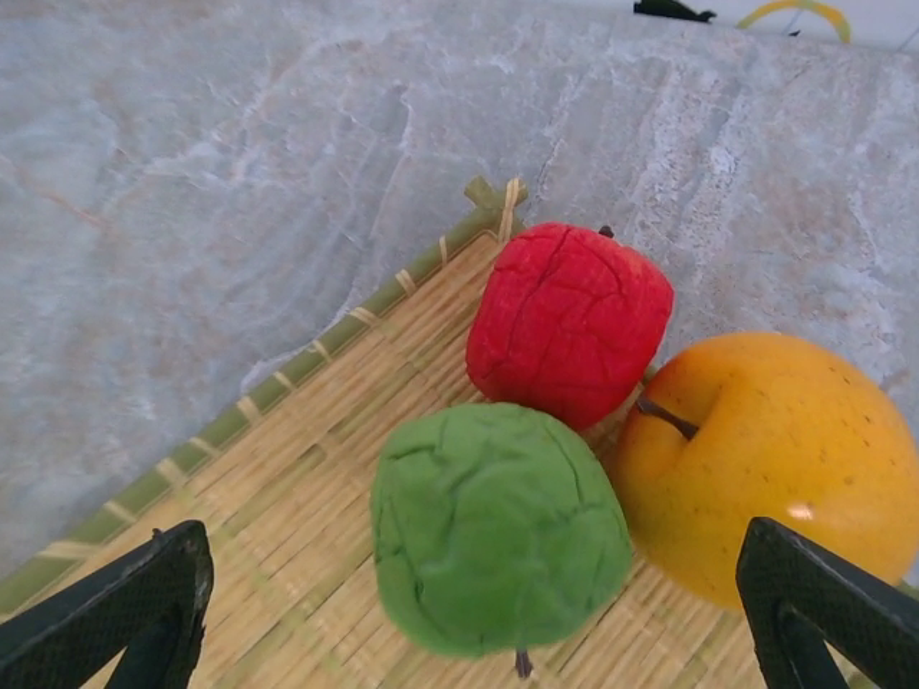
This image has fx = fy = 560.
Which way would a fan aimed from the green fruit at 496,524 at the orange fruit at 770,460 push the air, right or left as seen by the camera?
Right.
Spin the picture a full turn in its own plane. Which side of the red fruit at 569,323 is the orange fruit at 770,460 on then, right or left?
Right.
